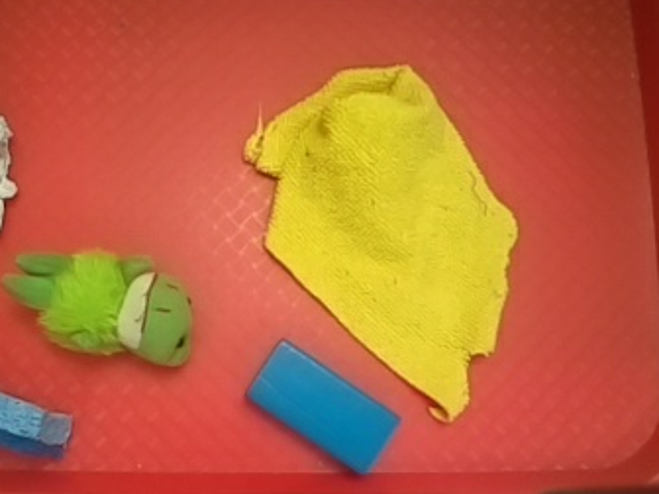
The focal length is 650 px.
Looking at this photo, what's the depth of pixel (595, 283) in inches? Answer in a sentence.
The range from the camera to pixel (595, 283) is 11.9 inches.

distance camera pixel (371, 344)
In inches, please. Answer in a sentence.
From the viewpoint of this photo, pixel (371, 344) is 11.1 inches away.

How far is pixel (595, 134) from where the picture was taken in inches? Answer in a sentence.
The distance between the lens and pixel (595, 134) is 12.4 inches.

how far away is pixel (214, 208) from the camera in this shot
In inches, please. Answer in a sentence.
Pixel (214, 208) appears at a camera distance of 11.4 inches.

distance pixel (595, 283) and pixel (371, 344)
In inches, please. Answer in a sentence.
The actual distance between pixel (595, 283) and pixel (371, 344) is close to 4.2 inches.

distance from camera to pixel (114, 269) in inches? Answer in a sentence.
Pixel (114, 269) appears at a camera distance of 10.1 inches.

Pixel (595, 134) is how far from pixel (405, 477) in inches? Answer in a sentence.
The estimated distance from pixel (595, 134) to pixel (405, 477) is 7.1 inches.

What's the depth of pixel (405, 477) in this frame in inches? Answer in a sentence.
The photo places pixel (405, 477) at a depth of 10.7 inches.

